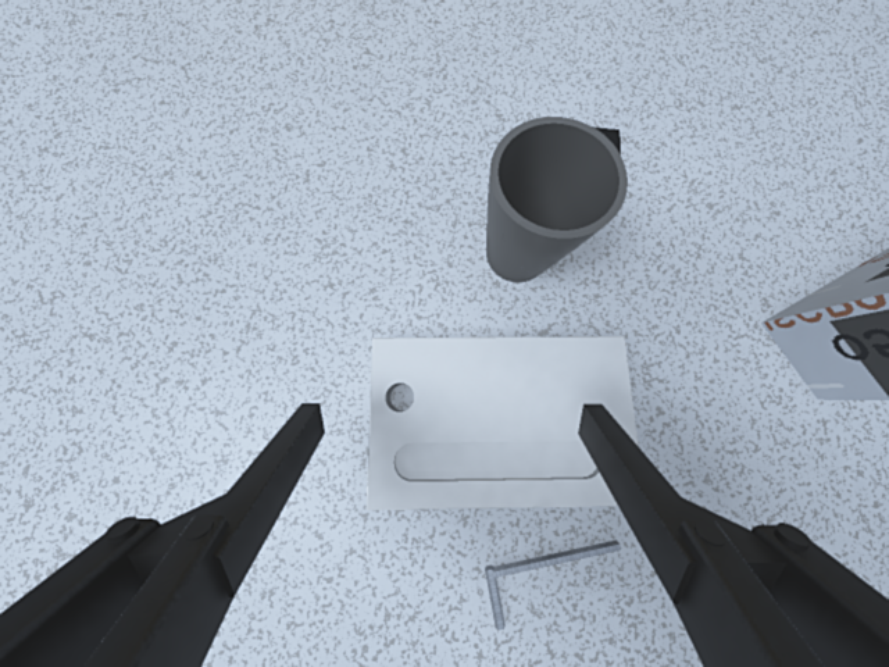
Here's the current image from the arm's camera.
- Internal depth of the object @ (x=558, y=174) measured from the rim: 5 cm
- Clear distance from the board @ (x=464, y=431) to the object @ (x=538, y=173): 3 cm
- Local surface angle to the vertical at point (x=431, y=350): 90 deg
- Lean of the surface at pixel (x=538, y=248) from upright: 6 deg
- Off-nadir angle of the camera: 12 deg
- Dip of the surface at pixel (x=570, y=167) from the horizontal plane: 84 deg
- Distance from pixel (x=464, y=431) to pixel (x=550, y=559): 7 cm
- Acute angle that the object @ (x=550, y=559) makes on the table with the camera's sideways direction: 11 deg
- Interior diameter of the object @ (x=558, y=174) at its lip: 4 cm
